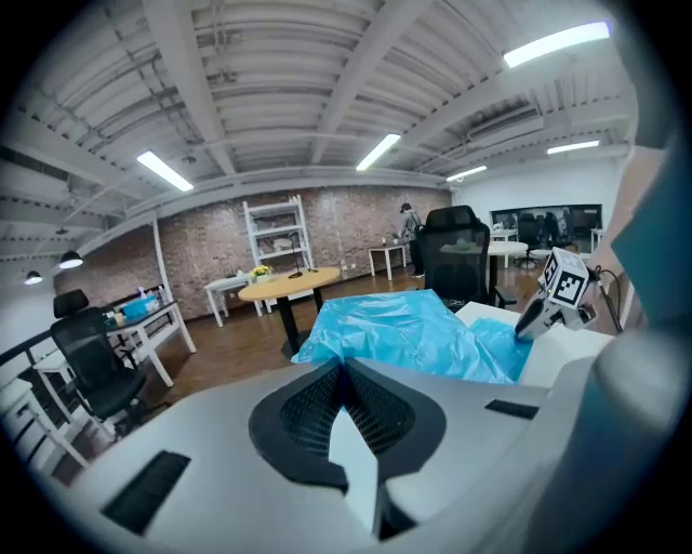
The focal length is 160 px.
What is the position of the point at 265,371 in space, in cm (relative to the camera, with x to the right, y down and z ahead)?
(-71.3, 92.6, 130.1)

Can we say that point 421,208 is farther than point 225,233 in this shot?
Yes

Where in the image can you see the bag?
(400, 330)

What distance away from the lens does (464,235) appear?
93.3 cm

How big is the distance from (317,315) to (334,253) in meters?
1.777

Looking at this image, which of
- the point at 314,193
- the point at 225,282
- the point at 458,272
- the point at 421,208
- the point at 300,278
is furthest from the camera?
the point at 421,208

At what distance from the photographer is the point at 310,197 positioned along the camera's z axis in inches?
136.45

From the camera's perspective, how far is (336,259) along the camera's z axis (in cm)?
383.1

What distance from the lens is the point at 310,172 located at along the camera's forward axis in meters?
3.148

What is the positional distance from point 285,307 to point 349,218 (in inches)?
120.47

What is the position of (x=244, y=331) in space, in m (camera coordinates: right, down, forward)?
(-1.445, 0.883, 2.143)

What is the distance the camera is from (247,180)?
2746 millimetres

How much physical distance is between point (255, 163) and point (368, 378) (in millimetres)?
3942

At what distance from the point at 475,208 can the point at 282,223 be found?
5800 millimetres

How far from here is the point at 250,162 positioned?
8.724 ft

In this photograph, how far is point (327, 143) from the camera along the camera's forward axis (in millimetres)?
2299

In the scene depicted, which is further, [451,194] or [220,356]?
[451,194]

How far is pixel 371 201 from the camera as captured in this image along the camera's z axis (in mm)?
4033
